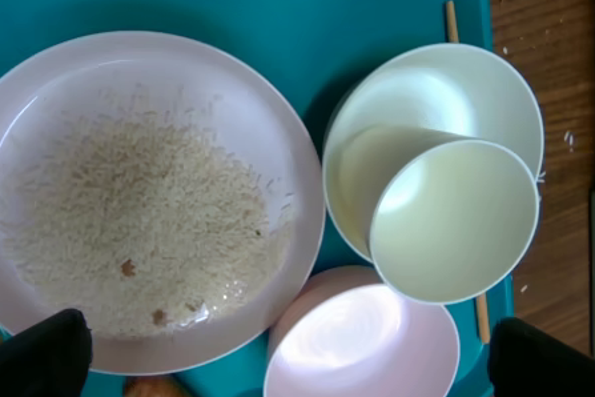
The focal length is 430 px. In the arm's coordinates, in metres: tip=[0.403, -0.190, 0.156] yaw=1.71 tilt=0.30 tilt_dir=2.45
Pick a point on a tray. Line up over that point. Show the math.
Tray: pixel (312, 7)
Going straight down, the gripper lands at: (228, 173)
Offset right in the picture ≈ 0.047 m
Offset up in the picture ≈ 0.087 m
Picture right, in the arm's axes = (cos(yaw), sin(yaw)) = (cos(1.71), sin(1.71)) = (-0.139, 0.990)
Picture up, in the arm's axes = (-sin(yaw), cos(yaw)) = (-0.990, -0.139)
Move = offset right × picture right + offset up × picture up = 0.047 × (-0.139, 0.990) + 0.087 × (-0.990, -0.139) = (-0.093, 0.034) m
Target = tip + move = (0.403, -0.190) + (-0.093, 0.034) = (0.310, -0.156) m
Length of the move = √((-0.093)² + 0.034²) = 0.099 m
Lined up before moving (within 0.02 m)? 0.099 ≥ 0.02, so no
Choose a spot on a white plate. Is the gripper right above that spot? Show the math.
White plate: pixel (120, 61)
Going straight down, the gripper lands at: (228, 173)
Offset right in the picture ≈ -0.051 m
Offset up in the picture ≈ 0.058 m
Picture right, in the arm's axes = (cos(yaw), sin(yaw)) = (cos(1.71), sin(1.71)) = (-0.139, 0.990)
Picture up, in the arm's axes = (-sin(yaw), cos(yaw)) = (-0.990, -0.139)
Move = offset right × picture right + offset up × picture up = -0.051 × (-0.139, 0.990) + 0.058 × (-0.990, -0.139) = (-0.050, -0.059) m
Target = tip + move = (0.403, -0.190) + (-0.050, -0.059) = (0.353, -0.249) m
Length of the move = √((-0.050)² + (-0.059)²) = 0.077 m
Lined up (within 0.02 m)? 0.077 ≥ 0.02, so no
